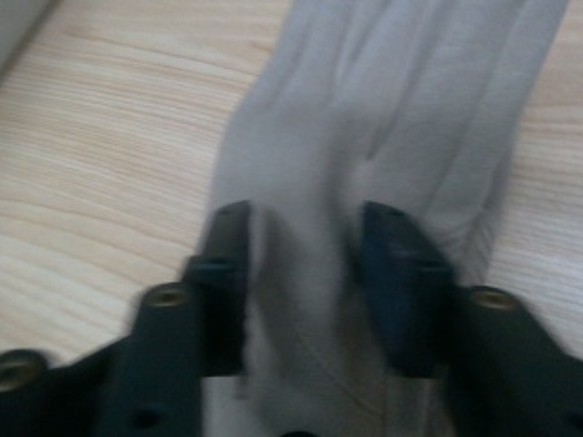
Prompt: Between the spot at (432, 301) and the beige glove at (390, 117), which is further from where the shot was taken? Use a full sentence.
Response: Of the beige glove at (390, 117) and the spot at (432, 301), the one farther from the camera is the beige glove at (390, 117).

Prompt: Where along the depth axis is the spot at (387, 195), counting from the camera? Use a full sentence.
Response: Looking through the camera, the spot at (387, 195) is about 12.3 cm away.

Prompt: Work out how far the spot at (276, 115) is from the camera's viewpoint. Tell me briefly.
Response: The scene depth at the spot at (276, 115) is 15.8 cm.

